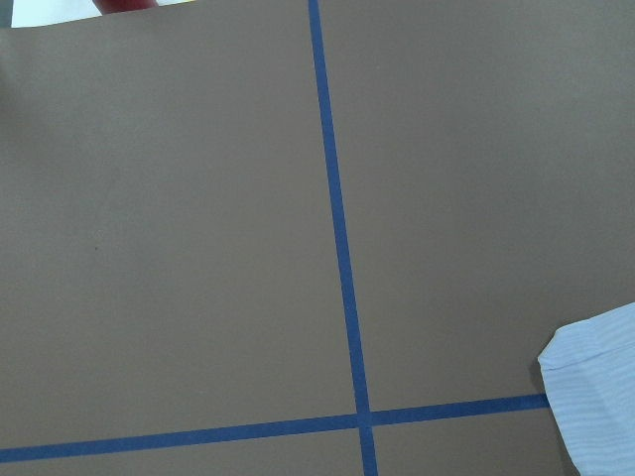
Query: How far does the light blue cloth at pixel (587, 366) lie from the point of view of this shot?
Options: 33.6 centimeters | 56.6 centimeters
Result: 33.6 centimeters
